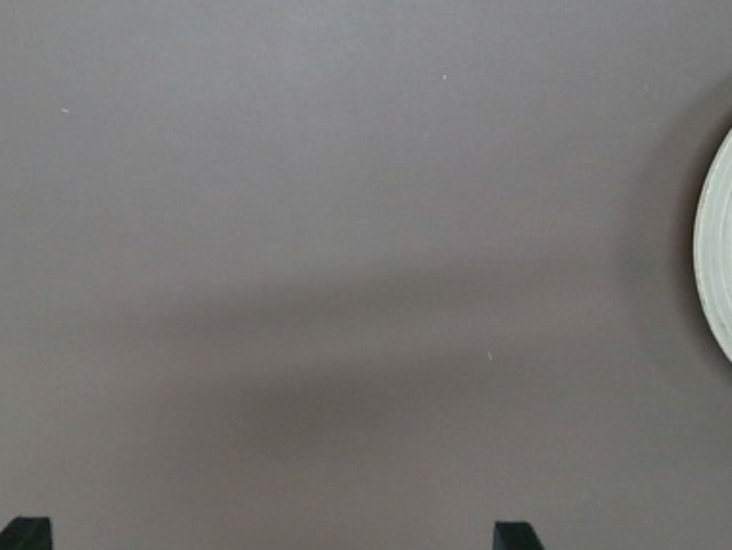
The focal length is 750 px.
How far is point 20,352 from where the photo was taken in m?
0.563

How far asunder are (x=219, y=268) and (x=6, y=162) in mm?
177

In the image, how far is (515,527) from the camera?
148 mm

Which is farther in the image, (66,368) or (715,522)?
(715,522)

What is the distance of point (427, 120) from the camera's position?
1.779ft

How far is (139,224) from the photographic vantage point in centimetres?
54.8

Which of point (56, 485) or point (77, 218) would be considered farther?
point (56, 485)

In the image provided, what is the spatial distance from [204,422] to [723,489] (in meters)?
0.415

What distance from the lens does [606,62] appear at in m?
0.542

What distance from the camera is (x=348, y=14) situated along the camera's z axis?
1.727 feet

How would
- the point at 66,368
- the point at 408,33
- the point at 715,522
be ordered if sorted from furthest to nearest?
the point at 715,522, the point at 66,368, the point at 408,33

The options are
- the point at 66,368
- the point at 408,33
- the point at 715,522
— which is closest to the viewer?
the point at 408,33

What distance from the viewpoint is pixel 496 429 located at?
59.1cm

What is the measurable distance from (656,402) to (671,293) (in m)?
0.087

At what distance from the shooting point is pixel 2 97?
527 mm

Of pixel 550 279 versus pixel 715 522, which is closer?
pixel 550 279

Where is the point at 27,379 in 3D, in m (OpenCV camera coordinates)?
(-0.264, 0.082, 0.568)

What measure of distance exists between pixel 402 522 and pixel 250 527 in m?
0.122

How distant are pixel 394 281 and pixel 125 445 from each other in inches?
9.76

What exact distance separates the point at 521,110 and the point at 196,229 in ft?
0.830

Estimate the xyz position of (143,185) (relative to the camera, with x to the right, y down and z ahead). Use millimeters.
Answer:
(-166, -66, 542)

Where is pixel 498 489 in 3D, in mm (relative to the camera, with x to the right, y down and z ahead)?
(104, 169, 601)

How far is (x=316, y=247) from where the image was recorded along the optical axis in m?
0.552
